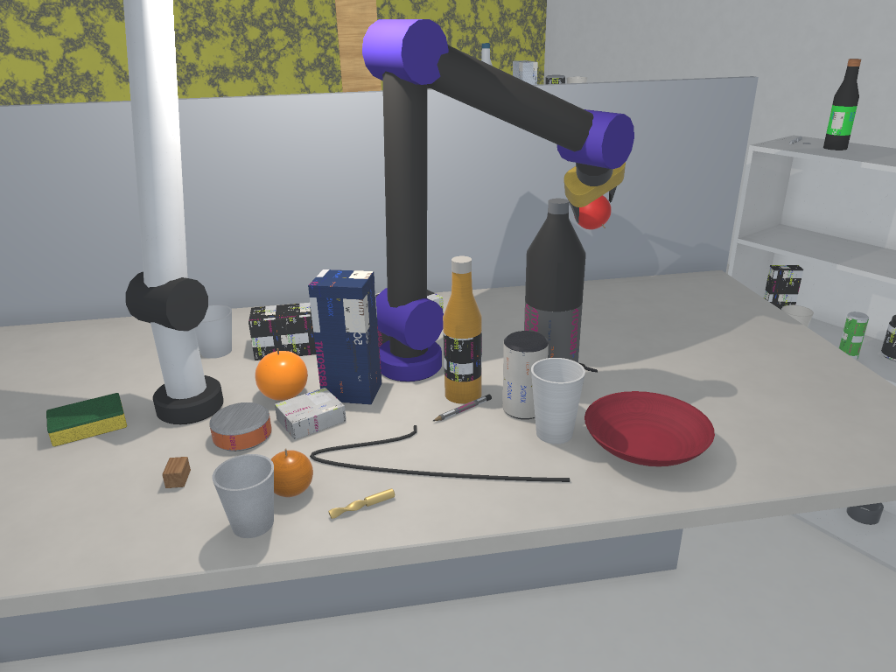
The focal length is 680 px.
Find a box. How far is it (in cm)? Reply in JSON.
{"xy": [346, 334], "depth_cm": 103.7}
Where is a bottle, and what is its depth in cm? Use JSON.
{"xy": [462, 337], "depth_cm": 103.2}
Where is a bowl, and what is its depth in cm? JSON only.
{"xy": [649, 428], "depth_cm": 100.4}
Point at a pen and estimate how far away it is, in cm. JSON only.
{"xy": [463, 408], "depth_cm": 105.8}
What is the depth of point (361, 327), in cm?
102.8
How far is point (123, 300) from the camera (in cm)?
140.4
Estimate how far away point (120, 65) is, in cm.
340.9
